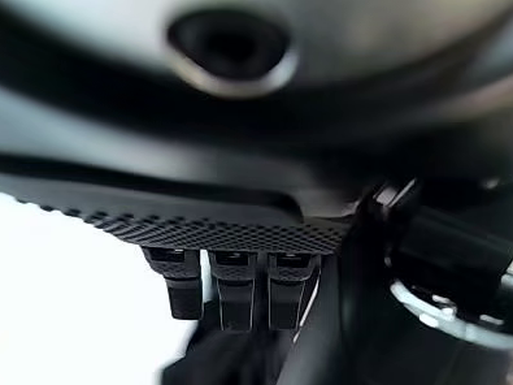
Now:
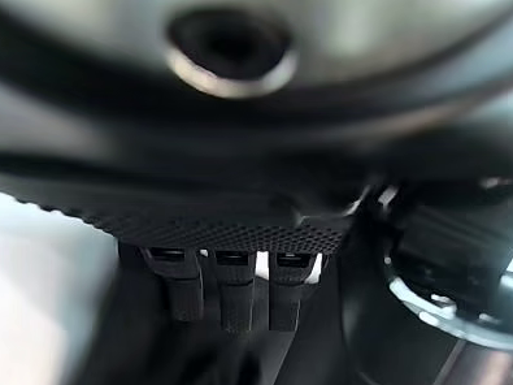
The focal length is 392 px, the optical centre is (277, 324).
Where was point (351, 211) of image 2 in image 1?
on the gripper
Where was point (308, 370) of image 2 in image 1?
on the gripper
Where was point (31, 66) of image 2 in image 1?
on the gripper
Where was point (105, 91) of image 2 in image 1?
on the gripper
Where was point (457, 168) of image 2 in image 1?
on the gripper
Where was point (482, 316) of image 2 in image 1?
on the gripper
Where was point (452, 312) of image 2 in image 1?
on the gripper
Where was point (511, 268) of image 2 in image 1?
on the gripper
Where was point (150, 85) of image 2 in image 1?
on the gripper
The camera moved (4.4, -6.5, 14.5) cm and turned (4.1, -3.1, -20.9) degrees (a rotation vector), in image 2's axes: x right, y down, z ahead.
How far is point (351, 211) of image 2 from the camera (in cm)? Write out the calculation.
Match in image 1: it moves with the camera, so can't triangulate
Depth by eye ≈ 6.4 cm
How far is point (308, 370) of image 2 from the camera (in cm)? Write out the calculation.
Match in image 1: it moves with the camera, so can't triangulate
Depth by eye ≈ 6.7 cm
